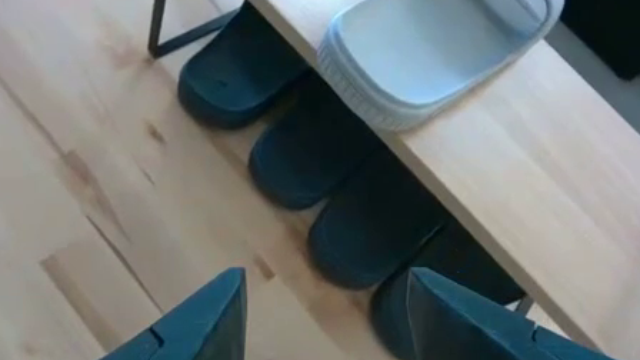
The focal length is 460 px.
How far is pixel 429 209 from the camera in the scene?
418 millimetres

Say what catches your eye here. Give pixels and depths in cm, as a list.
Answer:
- black slides (312, 139): 40.9 cm

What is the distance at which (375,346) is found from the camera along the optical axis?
37.4cm

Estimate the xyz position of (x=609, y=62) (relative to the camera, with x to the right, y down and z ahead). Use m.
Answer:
(1.418, -0.575, 2.373)

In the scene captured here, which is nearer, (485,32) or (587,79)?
(485,32)

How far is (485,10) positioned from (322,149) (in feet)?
0.53

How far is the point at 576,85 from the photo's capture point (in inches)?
15.07

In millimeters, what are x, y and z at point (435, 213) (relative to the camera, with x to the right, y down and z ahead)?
(102, 30, 418)

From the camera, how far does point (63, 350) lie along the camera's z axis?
0.29m

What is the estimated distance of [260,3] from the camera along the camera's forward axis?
0.29 metres

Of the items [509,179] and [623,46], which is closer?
[509,179]

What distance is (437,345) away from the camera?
0.295 feet

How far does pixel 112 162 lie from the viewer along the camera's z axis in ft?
1.18

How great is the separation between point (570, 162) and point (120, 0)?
0.41m

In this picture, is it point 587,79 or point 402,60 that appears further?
point 587,79

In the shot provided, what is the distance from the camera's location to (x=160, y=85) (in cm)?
40.9

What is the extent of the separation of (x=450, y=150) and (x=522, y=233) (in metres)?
0.07

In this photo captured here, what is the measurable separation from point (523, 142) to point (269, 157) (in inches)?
7.49
